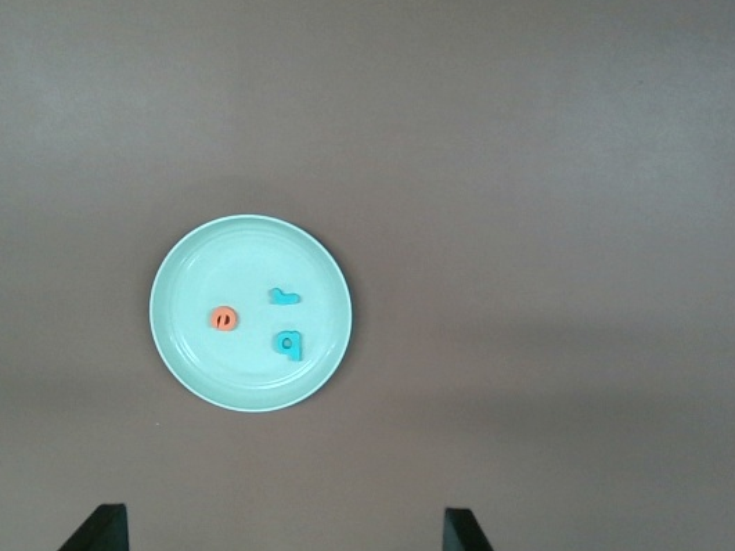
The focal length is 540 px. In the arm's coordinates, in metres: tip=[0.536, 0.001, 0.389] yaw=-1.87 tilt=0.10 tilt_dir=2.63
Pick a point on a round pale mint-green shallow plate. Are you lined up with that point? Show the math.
Round pale mint-green shallow plate: at (231, 260)
Spot straight below the gripper: (319, 302)
Offset right in the image ≈ -0.086 m
Offset up in the image ≈ 0.042 m
Image right, in the arm's axes = (cos(yaw), sin(yaw)) = (cos(-1.87), sin(-1.87)) = (-0.295, -0.956)
Image up, in the arm's axes = (-sin(yaw), cos(yaw)) = (0.956, -0.295)
Move = offset right * image right + offset up * image up = -0.086 * (-0.295, -0.956) + 0.042 * (0.956, -0.295) = (0.066, 0.070) m
Goal = tip + move = (0.536, 0.001) + (0.066, 0.070) = (0.602, 0.071) m
Length of the move = sqrt(0.066^2 + 0.070^2) = 0.096 m
Lined up (within 0.02 m)? 0.096 >= 0.02, so no
